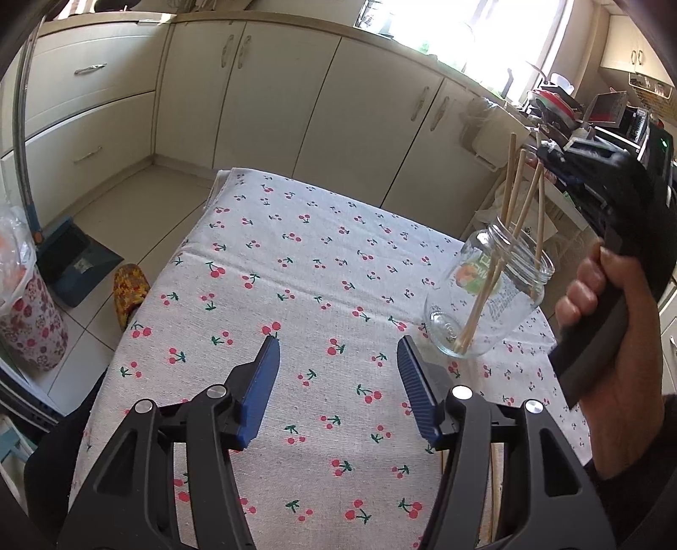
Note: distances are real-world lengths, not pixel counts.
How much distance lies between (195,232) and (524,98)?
176.2 cm

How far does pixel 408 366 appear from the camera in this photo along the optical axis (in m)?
0.10

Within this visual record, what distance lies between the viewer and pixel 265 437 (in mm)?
120

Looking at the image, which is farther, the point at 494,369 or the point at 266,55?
the point at 266,55

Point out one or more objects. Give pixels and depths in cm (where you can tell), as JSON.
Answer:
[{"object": "clear glass jar", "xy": [487, 296]}, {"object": "cherry-print tablecloth", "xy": [317, 262], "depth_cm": 24.4}, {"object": "flowered bin", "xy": [30, 326]}, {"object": "dustpan", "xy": [72, 258]}, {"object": "patterned slipper", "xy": [129, 292], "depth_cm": 44.4}]

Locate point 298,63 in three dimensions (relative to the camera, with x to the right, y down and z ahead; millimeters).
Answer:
(-132, -735, 679)

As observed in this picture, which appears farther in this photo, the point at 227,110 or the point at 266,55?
the point at 227,110

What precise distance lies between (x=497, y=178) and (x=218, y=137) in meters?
1.12

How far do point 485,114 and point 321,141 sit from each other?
1.936 ft

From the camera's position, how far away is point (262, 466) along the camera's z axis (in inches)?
4.24

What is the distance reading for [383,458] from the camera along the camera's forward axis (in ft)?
0.43

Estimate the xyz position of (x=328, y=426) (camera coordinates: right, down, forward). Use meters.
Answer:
(-0.005, 0.092, 0.139)

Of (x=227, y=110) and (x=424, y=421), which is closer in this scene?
(x=424, y=421)

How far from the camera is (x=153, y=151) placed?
0.93 meters

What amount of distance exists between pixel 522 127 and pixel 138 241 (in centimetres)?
130.1

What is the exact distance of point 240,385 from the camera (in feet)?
0.26

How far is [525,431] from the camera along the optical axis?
5.0 centimetres

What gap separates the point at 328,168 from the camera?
0.94 meters
